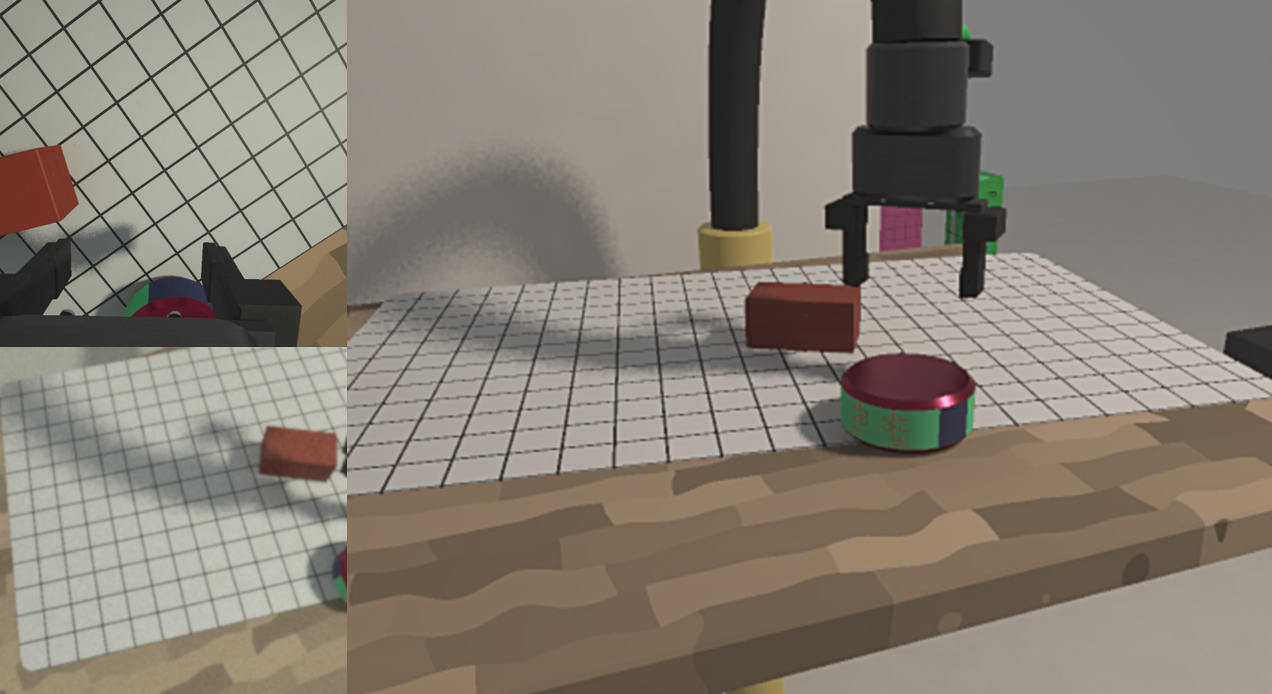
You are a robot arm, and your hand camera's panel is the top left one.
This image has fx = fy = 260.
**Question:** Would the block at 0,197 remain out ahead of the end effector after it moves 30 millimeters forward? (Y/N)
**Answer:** N

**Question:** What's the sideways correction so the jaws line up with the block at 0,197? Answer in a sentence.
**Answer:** The lateral shift required before the jaws line up with the block at 0,197 is 8.6 centimeters to the left.

